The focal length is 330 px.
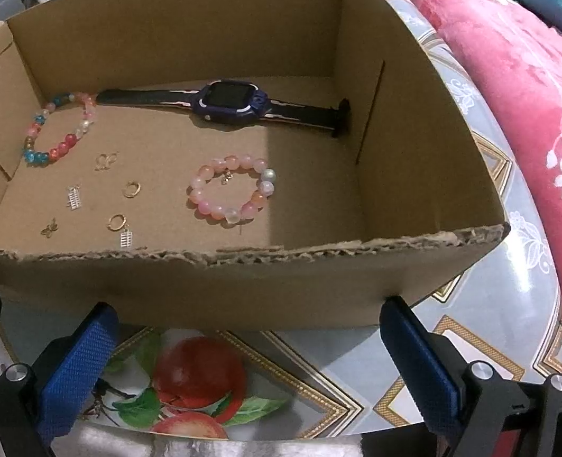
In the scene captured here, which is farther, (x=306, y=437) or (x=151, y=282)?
(x=306, y=437)

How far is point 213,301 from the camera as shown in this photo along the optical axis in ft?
0.346

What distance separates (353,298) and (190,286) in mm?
54

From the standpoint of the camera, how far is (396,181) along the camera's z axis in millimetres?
148

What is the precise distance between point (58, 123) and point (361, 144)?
267 millimetres

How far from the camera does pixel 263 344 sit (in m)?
0.167

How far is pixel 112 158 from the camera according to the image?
0.729 feet

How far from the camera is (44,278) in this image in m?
0.088

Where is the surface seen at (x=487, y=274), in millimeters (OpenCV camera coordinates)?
(130, 29, 173)

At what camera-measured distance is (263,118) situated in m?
0.235

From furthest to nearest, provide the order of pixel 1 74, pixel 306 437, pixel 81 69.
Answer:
1. pixel 81 69
2. pixel 1 74
3. pixel 306 437

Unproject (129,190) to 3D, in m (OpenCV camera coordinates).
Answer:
(-0.106, -0.026, 0.209)

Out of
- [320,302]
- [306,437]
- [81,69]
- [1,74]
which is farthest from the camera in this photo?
[81,69]

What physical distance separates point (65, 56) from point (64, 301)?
0.765 feet

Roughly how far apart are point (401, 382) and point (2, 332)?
0.842 ft

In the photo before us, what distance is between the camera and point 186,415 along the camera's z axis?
149 millimetres

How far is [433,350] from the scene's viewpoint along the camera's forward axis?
0.079m

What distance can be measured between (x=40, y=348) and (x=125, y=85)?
0.238m

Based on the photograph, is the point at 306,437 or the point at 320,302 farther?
the point at 306,437

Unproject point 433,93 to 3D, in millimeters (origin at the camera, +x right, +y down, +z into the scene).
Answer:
(58, -49, 104)

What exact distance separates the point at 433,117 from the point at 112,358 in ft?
0.650

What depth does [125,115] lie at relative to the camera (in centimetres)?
24.4

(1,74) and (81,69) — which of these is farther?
(81,69)
